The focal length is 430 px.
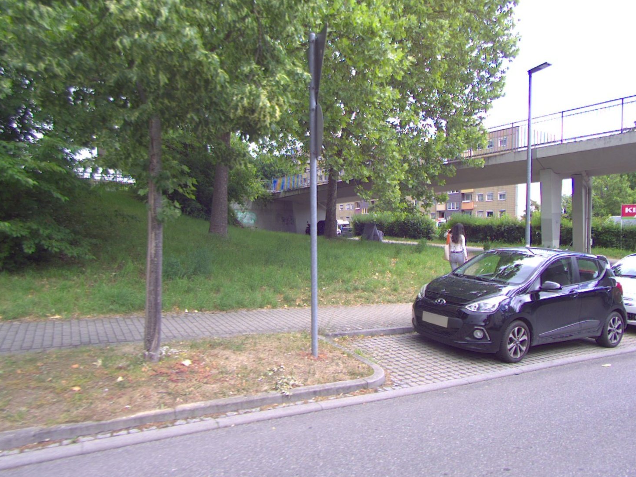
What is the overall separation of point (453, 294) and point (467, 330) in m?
0.57

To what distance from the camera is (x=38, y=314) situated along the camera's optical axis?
621cm

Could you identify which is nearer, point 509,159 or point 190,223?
point 190,223

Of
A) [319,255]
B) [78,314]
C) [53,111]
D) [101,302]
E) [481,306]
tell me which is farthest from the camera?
[319,255]

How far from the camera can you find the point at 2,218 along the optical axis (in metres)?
8.01

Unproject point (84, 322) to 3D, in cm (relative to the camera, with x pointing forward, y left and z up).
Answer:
(590, 325, -112)

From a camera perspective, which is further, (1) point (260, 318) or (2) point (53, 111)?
(1) point (260, 318)

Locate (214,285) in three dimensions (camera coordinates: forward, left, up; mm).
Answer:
(8673, 2110, -915)

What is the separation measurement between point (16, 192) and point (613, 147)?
1844 cm

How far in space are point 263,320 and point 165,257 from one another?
3563mm

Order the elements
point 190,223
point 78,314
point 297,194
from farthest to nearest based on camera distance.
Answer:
point 297,194, point 190,223, point 78,314

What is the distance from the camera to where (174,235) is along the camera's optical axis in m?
13.1

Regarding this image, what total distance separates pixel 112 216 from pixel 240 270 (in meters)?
4.36

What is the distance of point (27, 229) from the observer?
29.0 feet

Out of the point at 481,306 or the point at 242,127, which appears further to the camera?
the point at 481,306

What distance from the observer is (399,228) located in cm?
3289

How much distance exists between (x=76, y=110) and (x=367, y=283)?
24.3ft

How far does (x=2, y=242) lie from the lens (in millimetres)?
8161

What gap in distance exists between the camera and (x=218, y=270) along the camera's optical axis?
10.0 meters

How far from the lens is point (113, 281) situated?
310 inches

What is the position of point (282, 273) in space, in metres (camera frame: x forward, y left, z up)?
(10.43, 0.86, -0.82)

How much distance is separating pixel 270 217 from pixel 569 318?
28.7m

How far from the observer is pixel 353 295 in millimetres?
9358
